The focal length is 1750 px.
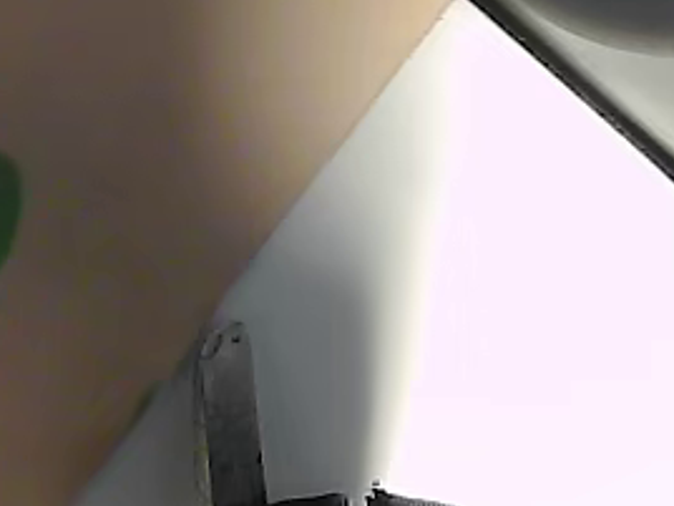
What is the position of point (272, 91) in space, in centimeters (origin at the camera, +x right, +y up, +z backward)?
(-0.4, 0.9, -10.2)

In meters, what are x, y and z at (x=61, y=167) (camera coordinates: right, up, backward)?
(-0.015, 0.005, -0.094)

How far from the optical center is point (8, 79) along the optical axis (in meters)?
0.088

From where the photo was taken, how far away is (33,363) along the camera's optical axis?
10.1 centimetres

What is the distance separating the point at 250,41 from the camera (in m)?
0.098

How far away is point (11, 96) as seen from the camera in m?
0.089

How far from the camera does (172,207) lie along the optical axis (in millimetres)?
102

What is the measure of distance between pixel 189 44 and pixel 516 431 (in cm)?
5.7

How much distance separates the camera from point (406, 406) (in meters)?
0.129

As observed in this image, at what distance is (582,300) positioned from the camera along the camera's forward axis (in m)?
0.136

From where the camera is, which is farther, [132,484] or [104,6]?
[132,484]

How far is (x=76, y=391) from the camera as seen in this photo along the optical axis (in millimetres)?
105

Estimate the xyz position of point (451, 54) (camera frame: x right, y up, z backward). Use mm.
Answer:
(7, 13, -110)

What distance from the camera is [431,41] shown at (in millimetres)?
108

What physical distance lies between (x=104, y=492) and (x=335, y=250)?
22 mm

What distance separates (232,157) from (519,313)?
0.120 ft
